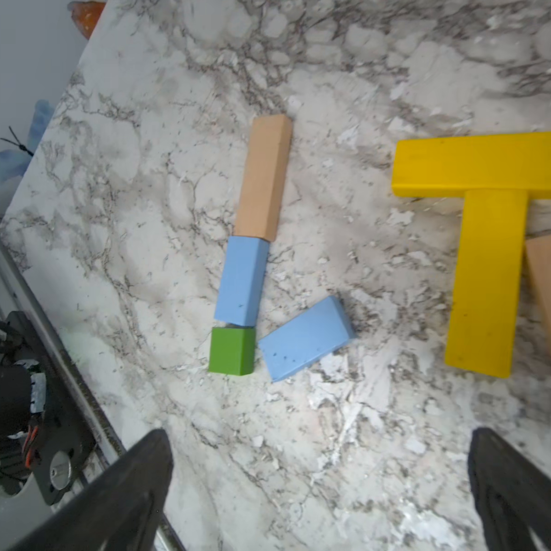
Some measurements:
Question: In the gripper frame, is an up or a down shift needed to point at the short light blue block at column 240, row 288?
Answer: down

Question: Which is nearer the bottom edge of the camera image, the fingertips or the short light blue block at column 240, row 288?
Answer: the fingertips

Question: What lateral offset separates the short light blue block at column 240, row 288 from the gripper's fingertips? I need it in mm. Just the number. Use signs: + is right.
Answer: -53

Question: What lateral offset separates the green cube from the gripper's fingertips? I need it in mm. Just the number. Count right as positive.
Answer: -58

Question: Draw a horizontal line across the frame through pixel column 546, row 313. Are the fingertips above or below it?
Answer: below

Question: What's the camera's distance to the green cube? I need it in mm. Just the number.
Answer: 219

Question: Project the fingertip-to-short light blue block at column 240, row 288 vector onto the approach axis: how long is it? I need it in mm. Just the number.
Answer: 134

